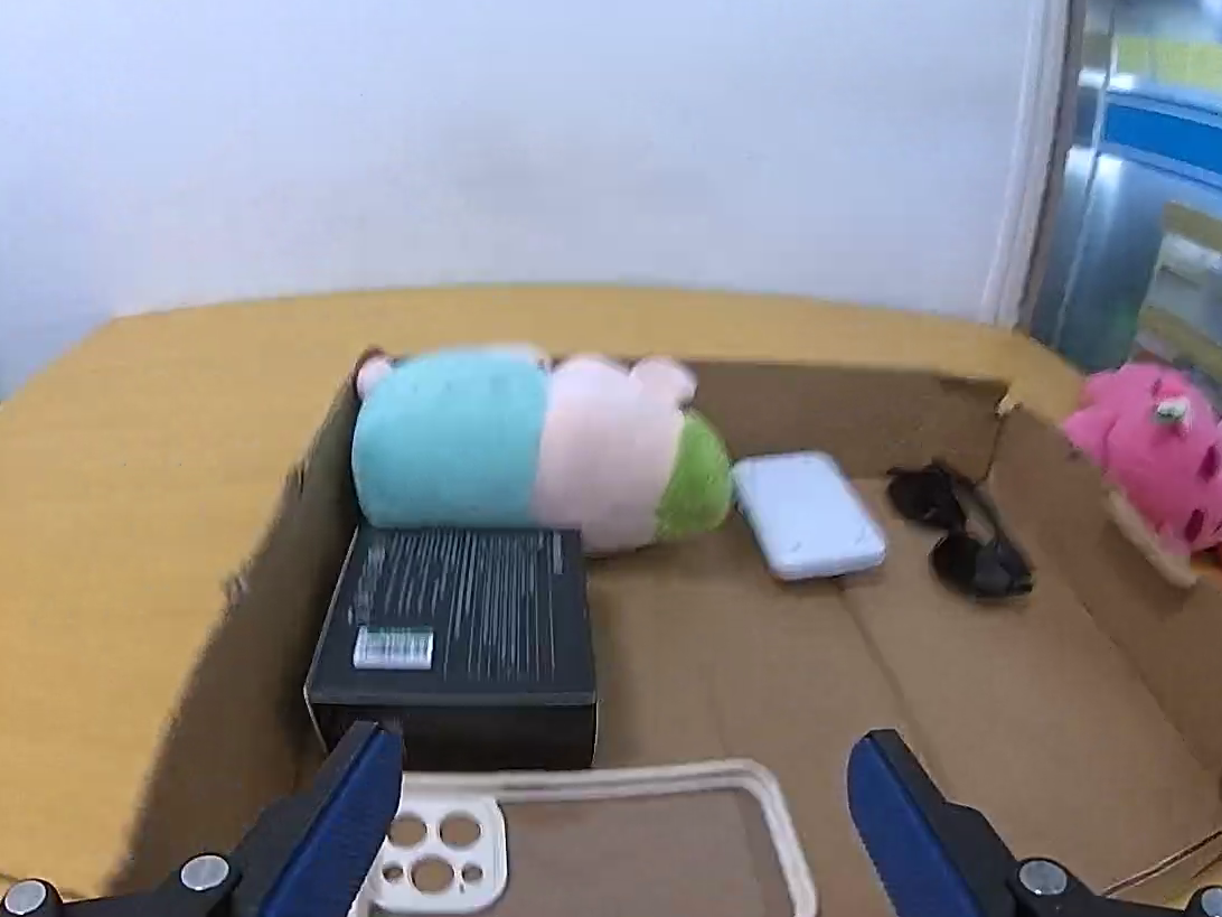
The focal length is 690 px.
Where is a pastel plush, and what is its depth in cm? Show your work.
Pixel: (595, 447)
Endpoints: (354, 435), (729, 463)
Size in pixels = √((729 - 354)² + (463 - 435)²) = 376 px
Physical size ≈ 17.6 cm
Distance = focal length × physical size / size in pixels = 690 × 17.6 / 376 = 32.3 cm
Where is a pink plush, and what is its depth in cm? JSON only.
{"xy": [1143, 421], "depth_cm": 41.7}
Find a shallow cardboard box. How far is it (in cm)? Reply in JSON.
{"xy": [1087, 714], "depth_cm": 28.0}
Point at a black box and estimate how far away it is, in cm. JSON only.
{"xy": [459, 638], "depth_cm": 23.9}
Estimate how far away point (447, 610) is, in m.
0.249
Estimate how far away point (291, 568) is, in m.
0.240
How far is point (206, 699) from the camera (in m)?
0.167
